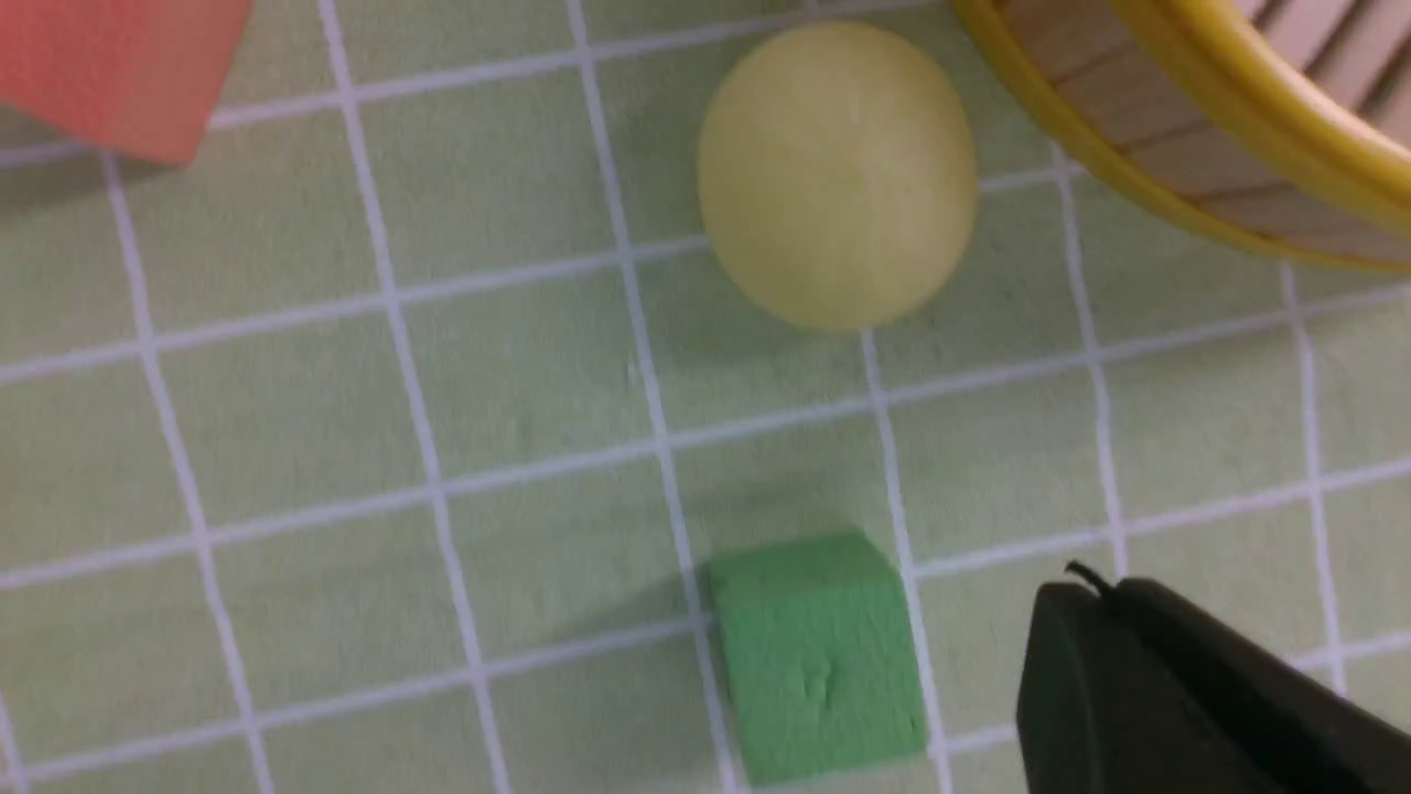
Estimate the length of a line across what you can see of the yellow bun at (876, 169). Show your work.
True size ≈ 5.1 cm
Edges: (700, 195), (973, 156)
Apparent size = √((973 − 700)² + (195 − 156)²) = 276 px
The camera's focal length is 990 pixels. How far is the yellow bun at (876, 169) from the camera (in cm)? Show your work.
Depth = focal length × true size ÷ apparent size = 990 × 5.1 ÷ 276 = 18.3 cm
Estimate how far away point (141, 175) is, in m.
0.195
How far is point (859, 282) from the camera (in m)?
0.182
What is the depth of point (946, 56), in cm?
21.1
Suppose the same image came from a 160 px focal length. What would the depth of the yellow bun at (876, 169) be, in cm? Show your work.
Depth = focal length × true size ÷ apparent size = 160 × 5.1 ÷ 276 = 3.0 cm
